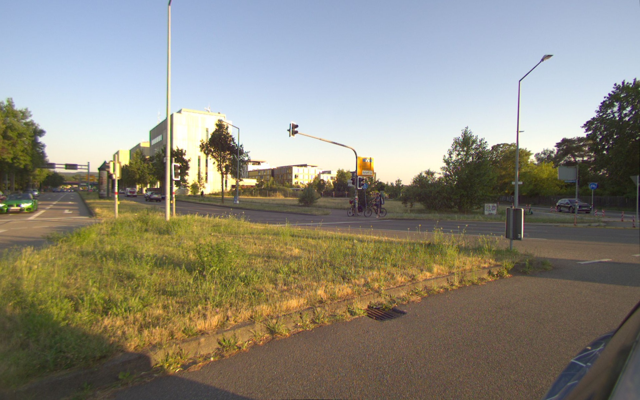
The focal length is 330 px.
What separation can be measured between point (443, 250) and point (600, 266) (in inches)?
130

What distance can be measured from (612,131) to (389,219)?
5844 centimetres

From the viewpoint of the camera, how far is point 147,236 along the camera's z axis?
9.38 meters

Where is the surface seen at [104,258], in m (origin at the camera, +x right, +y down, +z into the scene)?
(-4.01, 1.15, 6.30)

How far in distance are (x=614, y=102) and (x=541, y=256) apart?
6387 centimetres

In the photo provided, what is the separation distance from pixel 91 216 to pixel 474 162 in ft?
102

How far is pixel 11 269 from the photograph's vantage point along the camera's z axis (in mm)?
5201

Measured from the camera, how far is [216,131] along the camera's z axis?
45323mm

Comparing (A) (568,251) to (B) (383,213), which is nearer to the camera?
(A) (568,251)

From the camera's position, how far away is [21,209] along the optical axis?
77.4 feet

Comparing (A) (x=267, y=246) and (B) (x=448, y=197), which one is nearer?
(A) (x=267, y=246)

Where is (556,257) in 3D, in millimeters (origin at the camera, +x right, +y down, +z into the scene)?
(6058, 1490, 8330)

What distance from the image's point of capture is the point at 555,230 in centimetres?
1599

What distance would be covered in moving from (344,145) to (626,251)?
18.0 metres

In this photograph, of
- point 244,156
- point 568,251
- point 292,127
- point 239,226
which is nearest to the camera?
point 568,251

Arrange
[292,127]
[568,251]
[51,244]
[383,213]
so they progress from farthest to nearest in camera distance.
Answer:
[383,213], [292,127], [568,251], [51,244]

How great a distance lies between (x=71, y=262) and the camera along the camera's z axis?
5950mm

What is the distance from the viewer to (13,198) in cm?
2514

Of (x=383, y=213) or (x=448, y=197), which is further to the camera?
(x=448, y=197)

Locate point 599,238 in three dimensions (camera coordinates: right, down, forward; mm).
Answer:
(10828, 1557, 12618)

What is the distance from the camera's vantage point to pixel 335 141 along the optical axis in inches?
970

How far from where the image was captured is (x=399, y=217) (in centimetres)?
2366

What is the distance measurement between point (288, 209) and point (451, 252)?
2470cm
